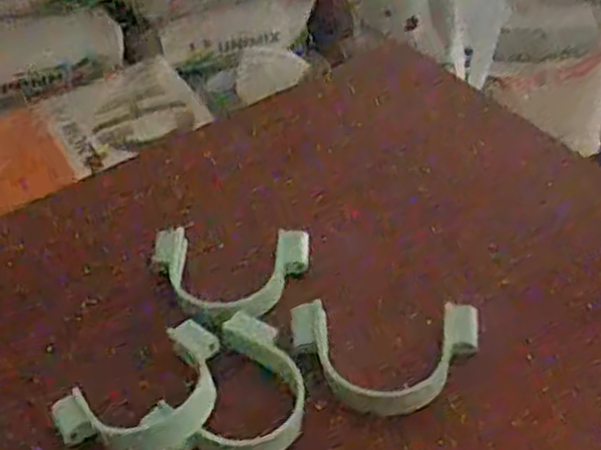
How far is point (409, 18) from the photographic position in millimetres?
1144

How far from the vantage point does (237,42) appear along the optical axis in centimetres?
135.4

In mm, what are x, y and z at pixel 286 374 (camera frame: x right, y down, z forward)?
(-9, 97, 518)

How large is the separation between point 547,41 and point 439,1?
0.745 meters

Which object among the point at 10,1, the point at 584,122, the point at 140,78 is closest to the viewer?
the point at 140,78

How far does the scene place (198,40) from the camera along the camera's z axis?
1.345 m

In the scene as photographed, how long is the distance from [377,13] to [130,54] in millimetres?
419

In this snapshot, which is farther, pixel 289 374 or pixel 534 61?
pixel 534 61

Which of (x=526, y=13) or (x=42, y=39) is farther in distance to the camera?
(x=526, y=13)

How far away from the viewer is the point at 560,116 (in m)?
1.723

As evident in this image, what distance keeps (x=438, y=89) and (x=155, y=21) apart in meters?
0.558

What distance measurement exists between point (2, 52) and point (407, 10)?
62.1 centimetres

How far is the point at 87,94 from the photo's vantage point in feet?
3.722

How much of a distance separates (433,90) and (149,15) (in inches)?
21.98

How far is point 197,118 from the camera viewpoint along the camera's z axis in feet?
3.587

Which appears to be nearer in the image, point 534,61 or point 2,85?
point 2,85

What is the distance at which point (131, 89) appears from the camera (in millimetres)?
1086

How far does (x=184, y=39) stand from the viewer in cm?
134.4

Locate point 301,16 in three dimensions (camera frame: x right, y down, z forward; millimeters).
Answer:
(2, -360, 1394)

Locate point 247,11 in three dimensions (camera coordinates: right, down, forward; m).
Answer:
(-0.090, -0.362, 1.370)

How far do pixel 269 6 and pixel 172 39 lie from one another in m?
0.177

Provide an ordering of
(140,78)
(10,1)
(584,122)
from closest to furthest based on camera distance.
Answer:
(140,78)
(10,1)
(584,122)

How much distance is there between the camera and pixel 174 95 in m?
1.096
